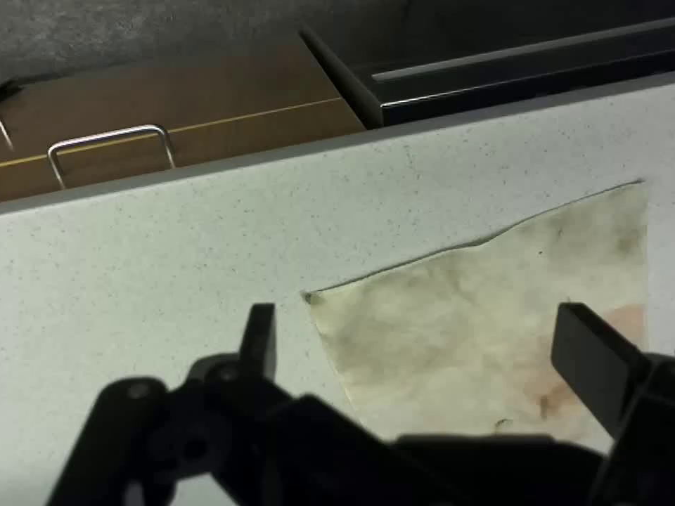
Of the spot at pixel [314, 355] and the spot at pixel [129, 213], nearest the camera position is the spot at pixel [129, 213].
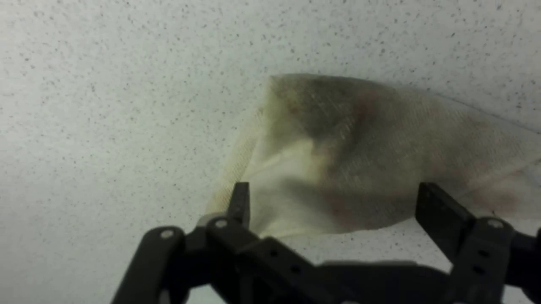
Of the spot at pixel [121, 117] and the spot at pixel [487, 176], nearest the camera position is the spot at pixel [487, 176].
